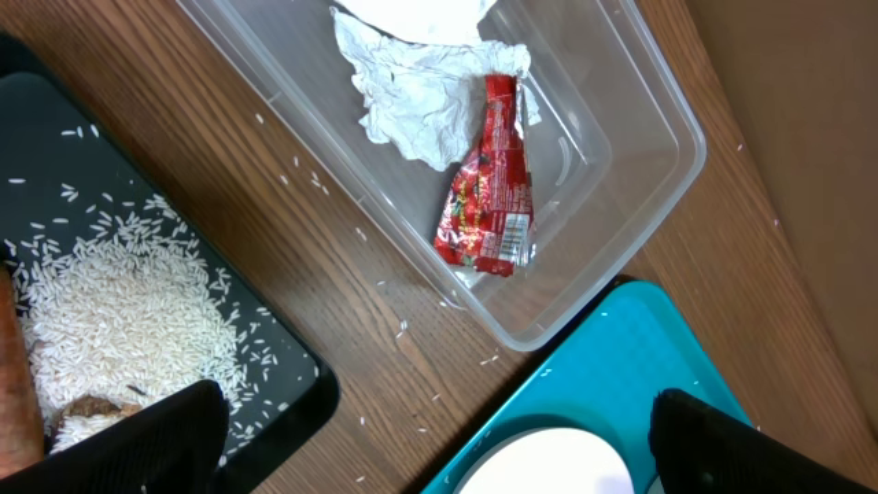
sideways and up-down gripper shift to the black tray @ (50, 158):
left: 21.6 centimetres and up: 1.0 centimetres
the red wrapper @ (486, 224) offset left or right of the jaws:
right: 3.3 centimetres
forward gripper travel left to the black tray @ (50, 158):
17.0 centimetres
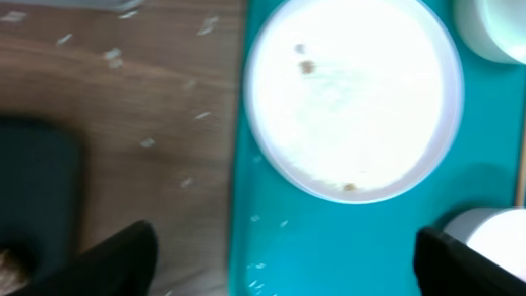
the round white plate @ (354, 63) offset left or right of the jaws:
right: 5.9 centimetres
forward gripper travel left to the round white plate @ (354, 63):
20.8 centimetres
